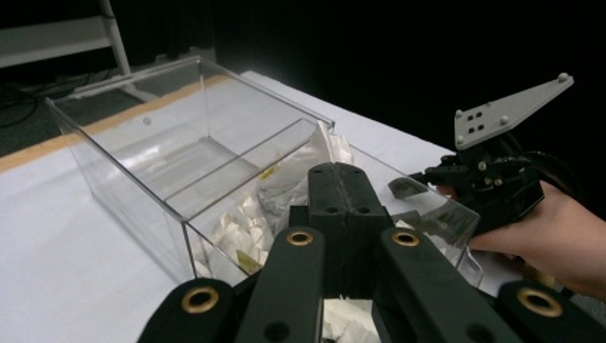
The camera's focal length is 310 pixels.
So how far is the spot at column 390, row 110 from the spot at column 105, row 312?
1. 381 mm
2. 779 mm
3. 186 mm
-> 2
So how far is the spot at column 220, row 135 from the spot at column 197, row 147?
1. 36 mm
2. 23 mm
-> 1
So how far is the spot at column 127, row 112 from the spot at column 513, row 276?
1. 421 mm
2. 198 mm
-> 1
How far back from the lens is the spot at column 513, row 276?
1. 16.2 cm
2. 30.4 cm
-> 2
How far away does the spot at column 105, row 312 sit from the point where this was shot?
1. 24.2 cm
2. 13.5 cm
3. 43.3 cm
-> 1
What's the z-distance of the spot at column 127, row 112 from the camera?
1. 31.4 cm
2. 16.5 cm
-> 1
